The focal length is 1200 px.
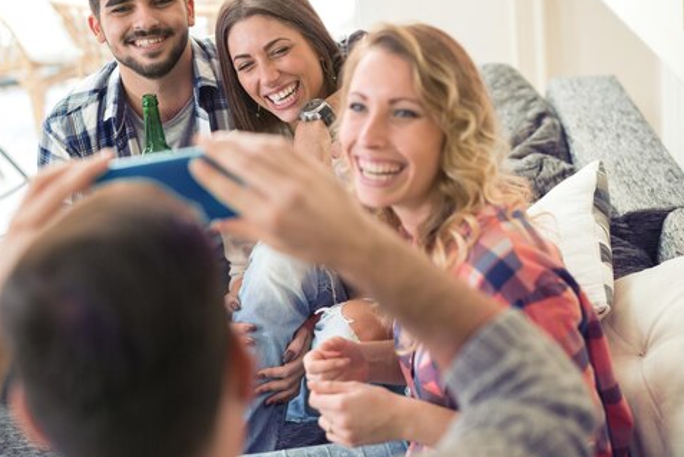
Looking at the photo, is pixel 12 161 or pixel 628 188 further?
pixel 12 161

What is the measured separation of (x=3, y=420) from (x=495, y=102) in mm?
1435

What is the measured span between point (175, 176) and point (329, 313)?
1198 mm

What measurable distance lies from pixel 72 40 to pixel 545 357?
13.1ft

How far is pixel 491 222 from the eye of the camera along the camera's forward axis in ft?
4.87

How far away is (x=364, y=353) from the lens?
1.77 m

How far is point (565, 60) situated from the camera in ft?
14.1

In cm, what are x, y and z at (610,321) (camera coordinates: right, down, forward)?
(41, 14, 184)

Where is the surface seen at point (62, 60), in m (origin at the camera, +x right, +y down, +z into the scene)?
(-1.08, -0.65, 4.61)

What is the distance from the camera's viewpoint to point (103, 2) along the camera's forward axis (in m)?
2.59

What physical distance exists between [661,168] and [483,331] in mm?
1661

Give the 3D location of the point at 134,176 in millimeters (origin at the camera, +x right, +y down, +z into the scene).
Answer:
(-181, -45, 1045)

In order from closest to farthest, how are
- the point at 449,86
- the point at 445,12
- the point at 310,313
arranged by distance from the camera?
the point at 449,86 → the point at 310,313 → the point at 445,12

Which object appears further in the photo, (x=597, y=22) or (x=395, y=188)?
(x=597, y=22)

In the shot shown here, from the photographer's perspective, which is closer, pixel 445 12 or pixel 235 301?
pixel 235 301

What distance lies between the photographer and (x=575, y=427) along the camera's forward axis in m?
0.85

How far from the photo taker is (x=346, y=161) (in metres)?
1.66

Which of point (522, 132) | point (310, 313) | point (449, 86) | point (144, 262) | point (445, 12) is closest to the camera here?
point (144, 262)

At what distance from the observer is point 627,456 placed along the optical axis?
1562mm

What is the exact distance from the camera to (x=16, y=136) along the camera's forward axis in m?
4.94

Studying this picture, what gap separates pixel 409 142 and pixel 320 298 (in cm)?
76

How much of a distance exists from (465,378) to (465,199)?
69 cm

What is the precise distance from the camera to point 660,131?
4067 mm
